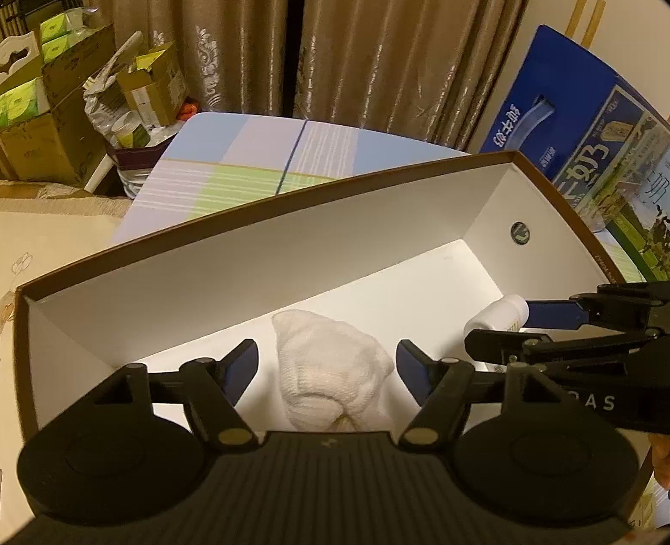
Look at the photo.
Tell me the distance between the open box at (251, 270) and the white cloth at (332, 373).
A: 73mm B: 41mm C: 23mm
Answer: A
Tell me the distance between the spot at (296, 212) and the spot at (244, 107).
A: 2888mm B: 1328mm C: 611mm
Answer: B
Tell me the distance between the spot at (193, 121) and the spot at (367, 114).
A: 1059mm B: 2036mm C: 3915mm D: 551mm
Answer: A
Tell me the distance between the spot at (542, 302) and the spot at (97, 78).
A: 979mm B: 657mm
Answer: A
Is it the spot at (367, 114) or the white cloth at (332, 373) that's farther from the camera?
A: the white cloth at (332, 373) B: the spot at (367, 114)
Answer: B
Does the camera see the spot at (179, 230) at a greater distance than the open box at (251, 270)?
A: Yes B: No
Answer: B
